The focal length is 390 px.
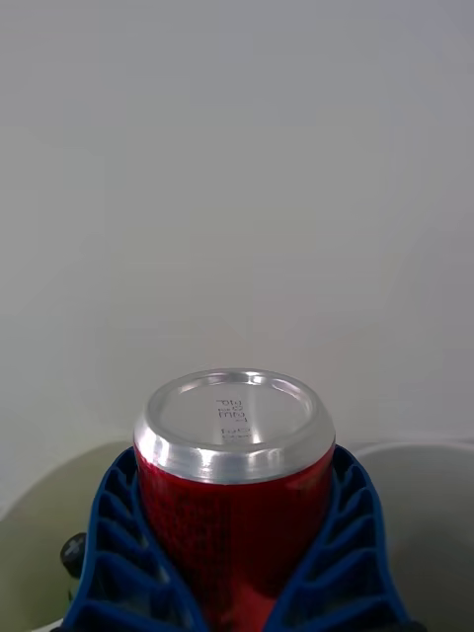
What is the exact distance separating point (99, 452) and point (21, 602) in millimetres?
155

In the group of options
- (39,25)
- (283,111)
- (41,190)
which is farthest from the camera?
(41,190)

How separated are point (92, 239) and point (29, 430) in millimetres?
312

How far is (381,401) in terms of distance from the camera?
0.31 m

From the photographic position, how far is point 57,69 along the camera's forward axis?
1.084ft

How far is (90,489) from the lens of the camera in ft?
1.54

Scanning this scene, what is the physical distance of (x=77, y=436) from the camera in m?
0.49

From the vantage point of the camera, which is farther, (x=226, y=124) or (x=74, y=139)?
(x=74, y=139)

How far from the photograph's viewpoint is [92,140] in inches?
13.37

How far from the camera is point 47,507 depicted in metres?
0.44

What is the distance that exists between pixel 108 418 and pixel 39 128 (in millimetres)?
310

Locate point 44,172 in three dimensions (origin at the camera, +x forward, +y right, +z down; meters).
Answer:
(0.372, -0.185, -0.140)

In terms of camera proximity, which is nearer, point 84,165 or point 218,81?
point 218,81

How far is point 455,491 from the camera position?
0.30 m

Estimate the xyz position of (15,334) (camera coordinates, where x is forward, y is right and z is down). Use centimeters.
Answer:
(47.0, -26.9, 2.1)

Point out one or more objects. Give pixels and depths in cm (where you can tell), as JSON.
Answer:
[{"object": "red can", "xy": [233, 494]}, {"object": "black bottle cap", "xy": [72, 553], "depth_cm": 35.7}, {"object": "light green bin", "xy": [43, 504], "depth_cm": 44.0}, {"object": "gray bin", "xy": [426, 494], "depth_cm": 31.5}]

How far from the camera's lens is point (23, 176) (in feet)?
1.26

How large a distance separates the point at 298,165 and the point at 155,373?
24.6 cm
